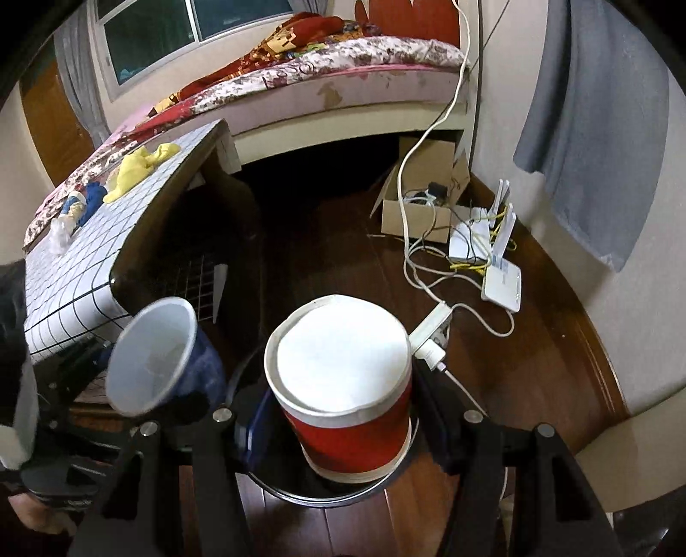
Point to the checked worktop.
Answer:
[82,266]

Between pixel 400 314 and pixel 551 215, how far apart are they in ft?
1.604

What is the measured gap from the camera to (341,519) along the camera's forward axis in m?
0.360

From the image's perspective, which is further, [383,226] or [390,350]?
[383,226]

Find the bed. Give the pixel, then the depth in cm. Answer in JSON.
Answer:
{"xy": [343, 82], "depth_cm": 51.2}

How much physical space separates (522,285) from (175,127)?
103.1cm

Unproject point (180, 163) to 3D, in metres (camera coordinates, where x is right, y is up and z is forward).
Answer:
(-0.242, 0.192, 0.293)

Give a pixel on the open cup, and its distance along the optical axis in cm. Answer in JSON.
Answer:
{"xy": [150, 356], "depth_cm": 15.1}

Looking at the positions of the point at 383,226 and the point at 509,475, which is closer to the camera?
the point at 509,475

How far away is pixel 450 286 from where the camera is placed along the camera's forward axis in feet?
2.066

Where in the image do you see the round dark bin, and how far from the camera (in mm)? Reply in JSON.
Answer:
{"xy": [326, 497], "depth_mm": 211}

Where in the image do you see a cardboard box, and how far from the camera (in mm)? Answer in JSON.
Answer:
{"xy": [418, 210], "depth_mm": 668}

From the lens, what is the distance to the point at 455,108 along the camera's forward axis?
60.5 centimetres

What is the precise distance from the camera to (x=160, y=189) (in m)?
0.243

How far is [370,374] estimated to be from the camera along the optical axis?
82mm

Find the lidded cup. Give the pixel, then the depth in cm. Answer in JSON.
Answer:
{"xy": [343, 386], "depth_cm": 8.0}

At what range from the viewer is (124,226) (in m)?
0.207

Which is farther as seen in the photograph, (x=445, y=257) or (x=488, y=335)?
(x=445, y=257)

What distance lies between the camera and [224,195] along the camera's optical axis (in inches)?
22.85

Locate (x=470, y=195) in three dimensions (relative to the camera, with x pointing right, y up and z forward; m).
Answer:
(0.439, 0.353, 0.809)

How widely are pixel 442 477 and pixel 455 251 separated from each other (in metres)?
0.551

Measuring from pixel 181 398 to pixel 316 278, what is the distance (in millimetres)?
604

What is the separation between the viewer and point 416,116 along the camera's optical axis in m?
0.627
